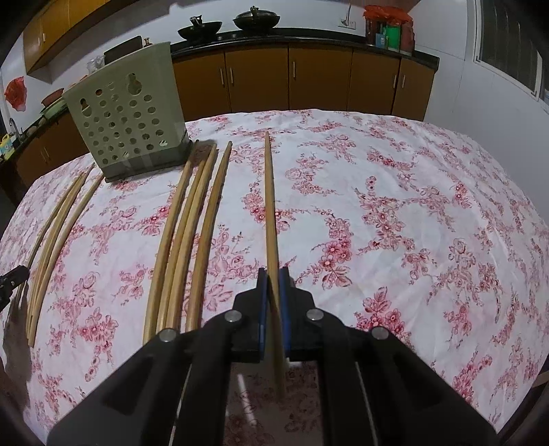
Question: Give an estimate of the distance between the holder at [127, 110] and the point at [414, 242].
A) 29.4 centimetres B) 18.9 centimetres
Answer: A) 29.4 centimetres

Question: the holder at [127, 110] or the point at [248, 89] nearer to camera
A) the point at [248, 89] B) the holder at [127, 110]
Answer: B) the holder at [127, 110]

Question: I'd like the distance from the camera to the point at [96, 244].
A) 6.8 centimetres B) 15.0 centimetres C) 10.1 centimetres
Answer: B) 15.0 centimetres

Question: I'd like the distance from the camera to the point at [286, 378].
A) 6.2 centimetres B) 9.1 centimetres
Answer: B) 9.1 centimetres

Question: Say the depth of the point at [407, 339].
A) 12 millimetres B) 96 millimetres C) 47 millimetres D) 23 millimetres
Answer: B) 96 millimetres

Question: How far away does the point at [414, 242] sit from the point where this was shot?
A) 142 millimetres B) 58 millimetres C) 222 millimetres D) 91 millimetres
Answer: A) 142 millimetres

